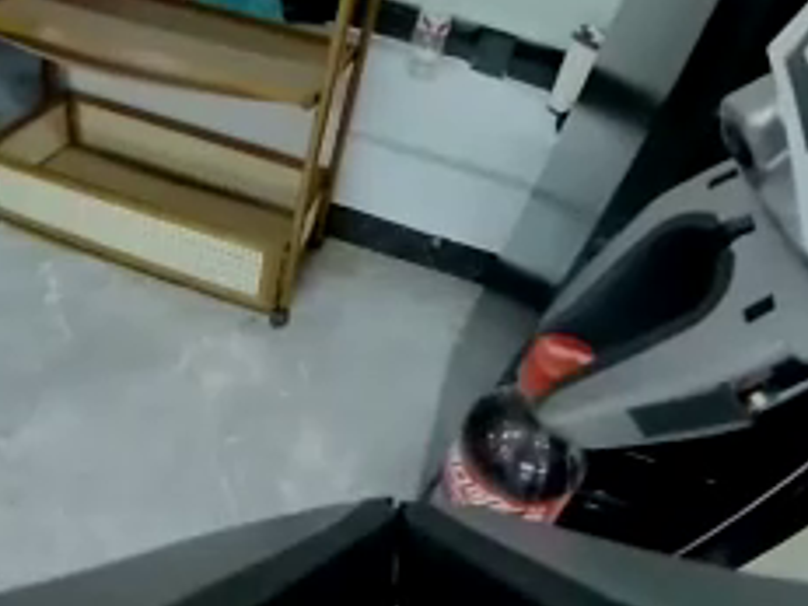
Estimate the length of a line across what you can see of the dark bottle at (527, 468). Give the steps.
True size ≈ 5.0 cm
Endpoints: (460, 434), (573, 491)
Size in pixels = sqrt((573 - 460)^2 + (491 - 434)^2) = 127 px
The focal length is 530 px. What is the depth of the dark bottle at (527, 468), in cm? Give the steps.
Depth = focal length * true size / size in pixels = 530 * 5.0 / 127 = 20.9 cm
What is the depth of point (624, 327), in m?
0.216
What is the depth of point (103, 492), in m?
0.668
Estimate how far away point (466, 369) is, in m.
0.819
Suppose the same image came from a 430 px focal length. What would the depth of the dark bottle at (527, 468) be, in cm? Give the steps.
Depth = focal length * true size / size in pixels = 430 * 5.0 / 127 = 16.9 cm
